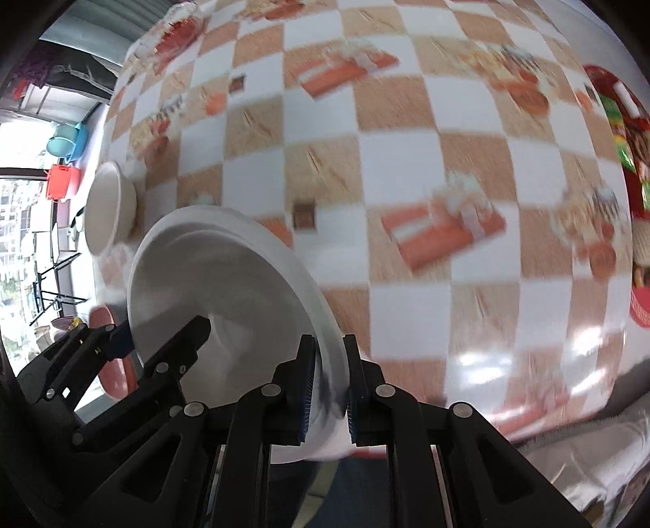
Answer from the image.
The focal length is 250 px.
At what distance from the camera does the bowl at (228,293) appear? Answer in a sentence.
In camera coordinates, the bowl at (228,293) has a depth of 15.1 cm.
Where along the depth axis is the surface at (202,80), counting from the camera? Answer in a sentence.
From the viewpoint of this photo, the surface at (202,80) is 21.4 cm away.
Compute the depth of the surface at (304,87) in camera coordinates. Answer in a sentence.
From the look of it, the surface at (304,87) is 19.0 cm from the camera.
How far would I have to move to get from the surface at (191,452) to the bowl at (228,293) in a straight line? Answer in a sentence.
The distance from the surface at (191,452) to the bowl at (228,293) is 11.4 cm.
